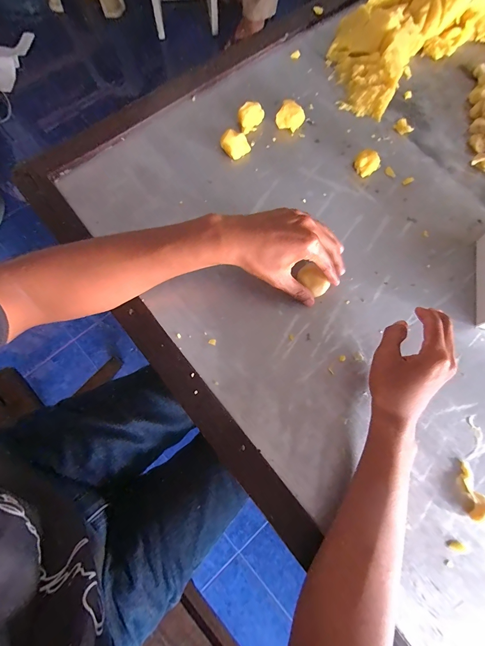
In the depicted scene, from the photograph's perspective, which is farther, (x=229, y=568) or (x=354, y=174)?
(x=229, y=568)

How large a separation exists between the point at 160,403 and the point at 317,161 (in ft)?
1.339

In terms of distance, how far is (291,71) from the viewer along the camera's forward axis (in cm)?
44.9

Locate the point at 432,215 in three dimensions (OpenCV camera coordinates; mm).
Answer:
(261, -148, 398)

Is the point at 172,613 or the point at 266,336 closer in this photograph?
the point at 266,336

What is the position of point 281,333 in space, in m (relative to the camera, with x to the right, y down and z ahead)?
(0.047, 0.012, 0.349)

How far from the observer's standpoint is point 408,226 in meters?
0.393

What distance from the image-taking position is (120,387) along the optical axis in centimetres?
42.4

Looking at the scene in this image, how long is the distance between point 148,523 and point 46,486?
13.6cm

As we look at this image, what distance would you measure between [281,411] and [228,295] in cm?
15.1

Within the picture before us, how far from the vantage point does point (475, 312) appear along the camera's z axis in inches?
14.20

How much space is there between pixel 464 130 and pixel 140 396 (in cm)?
61.7

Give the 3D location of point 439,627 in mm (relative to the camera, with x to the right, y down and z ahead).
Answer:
(189, 293, 278)

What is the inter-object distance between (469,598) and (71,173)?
2.191 feet

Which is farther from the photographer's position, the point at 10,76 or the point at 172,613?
the point at 10,76

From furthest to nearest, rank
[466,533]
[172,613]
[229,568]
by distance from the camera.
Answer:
[229,568] > [172,613] > [466,533]

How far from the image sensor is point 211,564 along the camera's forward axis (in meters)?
0.899

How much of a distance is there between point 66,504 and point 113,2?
214.5 centimetres

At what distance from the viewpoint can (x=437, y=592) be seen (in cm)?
28.5

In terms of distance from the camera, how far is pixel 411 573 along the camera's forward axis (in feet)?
0.946

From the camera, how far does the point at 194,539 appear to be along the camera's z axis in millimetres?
372

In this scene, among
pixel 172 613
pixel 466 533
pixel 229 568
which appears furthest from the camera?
pixel 229 568

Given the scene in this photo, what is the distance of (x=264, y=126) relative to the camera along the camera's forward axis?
423 mm
